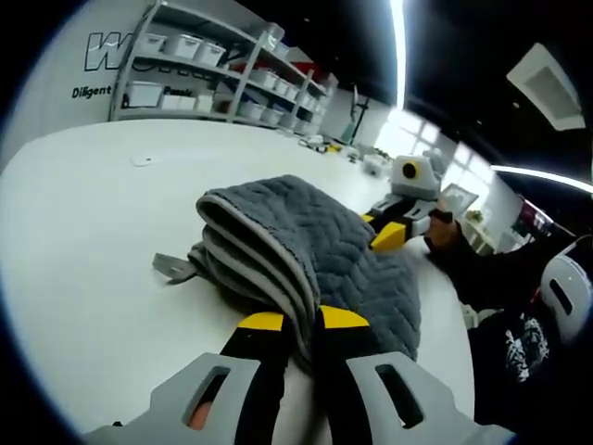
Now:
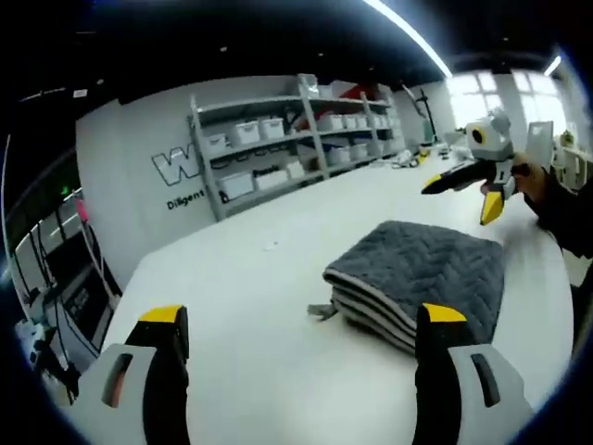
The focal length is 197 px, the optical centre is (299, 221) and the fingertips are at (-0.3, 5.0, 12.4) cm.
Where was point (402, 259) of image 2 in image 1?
[305, 233]
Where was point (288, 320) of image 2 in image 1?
[129, 269]
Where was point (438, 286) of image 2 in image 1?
[344, 290]
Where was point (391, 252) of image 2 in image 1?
[293, 217]
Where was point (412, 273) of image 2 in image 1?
[315, 258]
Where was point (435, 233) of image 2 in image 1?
[352, 219]
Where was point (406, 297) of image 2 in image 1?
[311, 277]
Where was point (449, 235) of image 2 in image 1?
[365, 231]
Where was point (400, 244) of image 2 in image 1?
[307, 213]
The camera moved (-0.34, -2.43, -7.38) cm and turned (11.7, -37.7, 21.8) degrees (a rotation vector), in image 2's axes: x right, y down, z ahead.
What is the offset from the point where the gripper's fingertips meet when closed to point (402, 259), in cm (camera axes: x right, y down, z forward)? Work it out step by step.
Match in image 1: (305, 233)
Lens distortion: too large to triangulate
Estimated depth ≈ 19.1 cm
Right of the camera ≈ 11.2 cm
Down from the camera ≈ 4.1 cm
From the fingertips = (right, down, depth) - fingertips = (11.2, 4.1, 19.1) - (-0.3, 5.0, 12.4) = (11.5, -0.9, 6.7) cm
Between the fingers? no
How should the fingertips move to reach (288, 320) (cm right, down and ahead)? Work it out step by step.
Match in image 1: (129, 269)
Lens distortion: too large to triangulate
Estimated depth ≈ 22.4 cm
Right of the camera ≈ -1.4 cm
Down from the camera ≈ 12.3 cm
From the fingertips = (right, down, depth) - fingertips = (-1.4, 12.3, 22.4) - (-0.3, 5.0, 12.4) = (-1.1, 7.3, 10.0) cm
Between the fingers? no
